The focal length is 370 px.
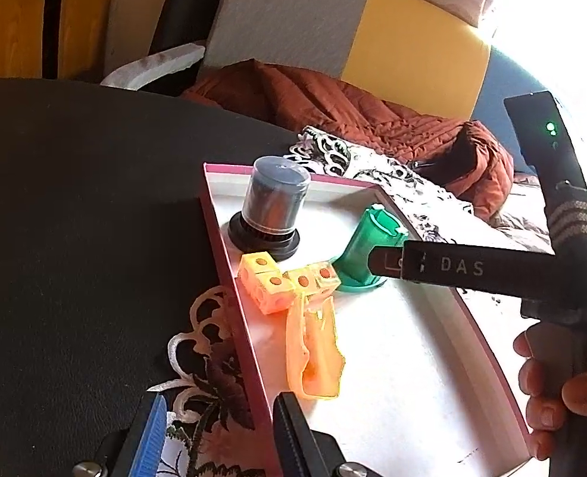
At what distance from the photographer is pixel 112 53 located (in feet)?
3.88

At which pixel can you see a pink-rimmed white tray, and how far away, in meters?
(227,276), 0.221 meters

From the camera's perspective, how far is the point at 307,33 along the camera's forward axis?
2.915 ft

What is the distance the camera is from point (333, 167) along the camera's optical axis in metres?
0.44

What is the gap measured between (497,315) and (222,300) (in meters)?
0.29

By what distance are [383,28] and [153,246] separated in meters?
0.92

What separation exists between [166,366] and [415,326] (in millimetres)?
192

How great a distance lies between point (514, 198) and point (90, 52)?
138.9 cm

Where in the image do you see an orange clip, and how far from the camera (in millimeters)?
[314,353], 195 millimeters

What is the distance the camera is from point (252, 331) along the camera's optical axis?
21.9 centimetres

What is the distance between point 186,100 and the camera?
50.4 centimetres

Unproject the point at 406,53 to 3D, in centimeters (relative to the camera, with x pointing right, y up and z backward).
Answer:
(32.8, 51.1, -88.2)

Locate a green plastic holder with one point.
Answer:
[364, 246]

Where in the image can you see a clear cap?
(275, 198)

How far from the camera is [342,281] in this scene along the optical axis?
0.906ft

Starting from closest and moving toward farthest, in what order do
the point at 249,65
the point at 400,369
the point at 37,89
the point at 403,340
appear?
the point at 400,369 → the point at 403,340 → the point at 37,89 → the point at 249,65

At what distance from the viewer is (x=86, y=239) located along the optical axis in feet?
0.78

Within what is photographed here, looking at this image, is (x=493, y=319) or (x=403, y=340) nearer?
(x=403, y=340)

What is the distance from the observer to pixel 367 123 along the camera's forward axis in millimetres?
775

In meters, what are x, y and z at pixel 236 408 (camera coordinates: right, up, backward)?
(-0.028, -0.090, -0.178)

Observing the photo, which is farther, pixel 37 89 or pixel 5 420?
pixel 37 89
